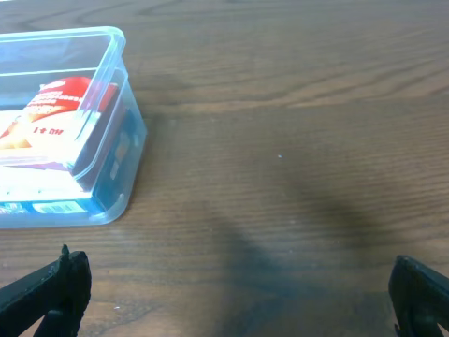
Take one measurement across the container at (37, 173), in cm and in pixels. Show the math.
Actual size ≈ 15.2 cm
Edges: (40, 31), (46, 225)
Apparent size = √((46 - 40)² + (225 - 31)²) = 194 px
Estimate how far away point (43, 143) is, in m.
0.207
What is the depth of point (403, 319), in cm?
8.6
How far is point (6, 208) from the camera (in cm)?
22.9
